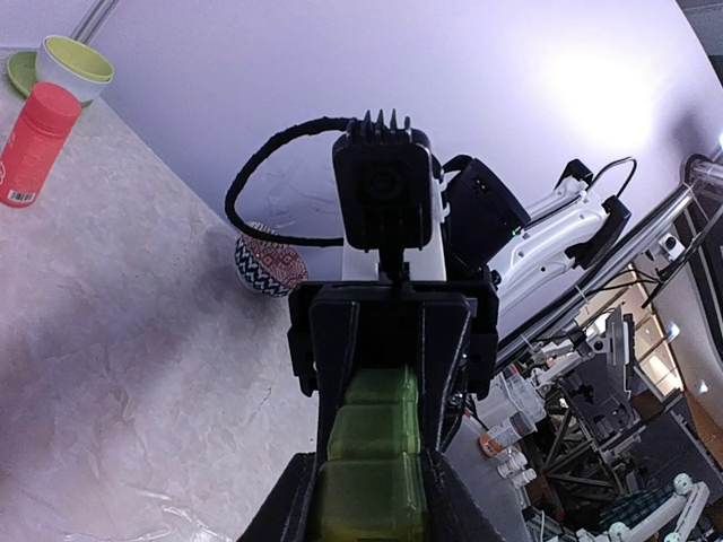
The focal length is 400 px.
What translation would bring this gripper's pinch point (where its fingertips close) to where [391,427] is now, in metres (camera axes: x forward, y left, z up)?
(0.005, -0.006, 0.010)

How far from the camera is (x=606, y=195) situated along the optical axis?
25.43 inches

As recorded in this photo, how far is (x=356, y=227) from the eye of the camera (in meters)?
0.155

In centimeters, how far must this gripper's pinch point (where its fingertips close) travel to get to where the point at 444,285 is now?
10.8

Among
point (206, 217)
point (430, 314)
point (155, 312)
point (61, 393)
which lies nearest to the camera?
point (430, 314)

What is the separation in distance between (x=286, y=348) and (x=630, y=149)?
27.34 inches

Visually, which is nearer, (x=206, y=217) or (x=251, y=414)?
(x=251, y=414)

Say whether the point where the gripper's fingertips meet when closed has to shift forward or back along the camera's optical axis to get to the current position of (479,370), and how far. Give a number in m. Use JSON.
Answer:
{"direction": "forward", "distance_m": 0.091}

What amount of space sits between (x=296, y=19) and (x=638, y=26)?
614 mm

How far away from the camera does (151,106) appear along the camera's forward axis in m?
0.593

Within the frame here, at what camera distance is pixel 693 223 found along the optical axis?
2.063 feet

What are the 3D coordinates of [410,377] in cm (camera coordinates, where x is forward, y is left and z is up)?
(12.7, -1.6, -3.5)

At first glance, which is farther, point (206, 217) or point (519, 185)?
point (519, 185)

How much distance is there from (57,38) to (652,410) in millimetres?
4052

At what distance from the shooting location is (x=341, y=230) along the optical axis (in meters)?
0.684

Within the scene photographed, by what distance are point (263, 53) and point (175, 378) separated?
0.512 metres

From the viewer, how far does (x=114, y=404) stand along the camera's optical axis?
247 millimetres

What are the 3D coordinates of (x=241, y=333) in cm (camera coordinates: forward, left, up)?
(44.0, 13.9, -7.1)

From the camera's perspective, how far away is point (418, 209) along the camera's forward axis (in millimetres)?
147

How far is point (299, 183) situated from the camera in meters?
0.652

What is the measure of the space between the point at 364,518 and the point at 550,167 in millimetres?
694

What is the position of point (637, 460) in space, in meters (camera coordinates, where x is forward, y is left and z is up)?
(2.547, -2.319, -1.591)

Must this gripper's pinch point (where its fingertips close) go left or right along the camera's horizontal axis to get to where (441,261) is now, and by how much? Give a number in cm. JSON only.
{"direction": "right", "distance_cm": 3.7}

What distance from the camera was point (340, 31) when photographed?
1.816ft

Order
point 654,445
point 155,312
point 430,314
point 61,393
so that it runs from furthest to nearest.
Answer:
point 654,445 > point 155,312 > point 61,393 > point 430,314

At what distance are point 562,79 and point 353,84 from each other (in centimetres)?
35.7

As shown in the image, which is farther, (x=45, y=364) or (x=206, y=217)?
(x=206, y=217)
